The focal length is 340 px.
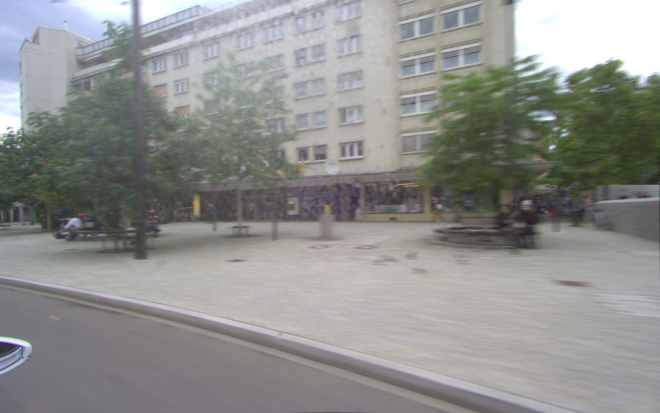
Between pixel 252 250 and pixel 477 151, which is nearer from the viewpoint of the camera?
pixel 477 151

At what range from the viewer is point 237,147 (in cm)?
1627

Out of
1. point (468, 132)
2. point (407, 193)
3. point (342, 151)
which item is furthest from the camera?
point (407, 193)

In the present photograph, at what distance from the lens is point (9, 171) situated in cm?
2519

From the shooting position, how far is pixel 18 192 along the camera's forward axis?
24.4 meters

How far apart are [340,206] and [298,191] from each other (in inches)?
164

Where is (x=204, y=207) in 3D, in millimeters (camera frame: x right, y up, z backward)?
(-13345, 590, -35759)

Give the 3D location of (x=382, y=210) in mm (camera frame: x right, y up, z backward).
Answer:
(4230, 195, -27694)

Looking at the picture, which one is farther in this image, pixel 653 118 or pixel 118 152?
pixel 653 118

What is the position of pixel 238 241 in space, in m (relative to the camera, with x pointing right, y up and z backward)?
(-4.25, -1.24, -15.52)

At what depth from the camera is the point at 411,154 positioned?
84.3ft

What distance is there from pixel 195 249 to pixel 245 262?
3817mm

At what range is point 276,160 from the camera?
18.4m

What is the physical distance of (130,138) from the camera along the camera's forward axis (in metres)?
12.5

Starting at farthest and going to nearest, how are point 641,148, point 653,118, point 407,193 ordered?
point 407,193
point 641,148
point 653,118

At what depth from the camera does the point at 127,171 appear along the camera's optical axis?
11322 mm

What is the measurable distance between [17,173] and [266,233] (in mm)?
22031

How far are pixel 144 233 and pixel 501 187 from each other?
462 inches

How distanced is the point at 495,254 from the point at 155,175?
1150cm

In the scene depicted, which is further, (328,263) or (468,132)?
(468,132)

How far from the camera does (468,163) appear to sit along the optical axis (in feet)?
38.1

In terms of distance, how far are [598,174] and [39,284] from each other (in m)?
26.3

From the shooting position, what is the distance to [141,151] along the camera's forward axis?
10.5 meters
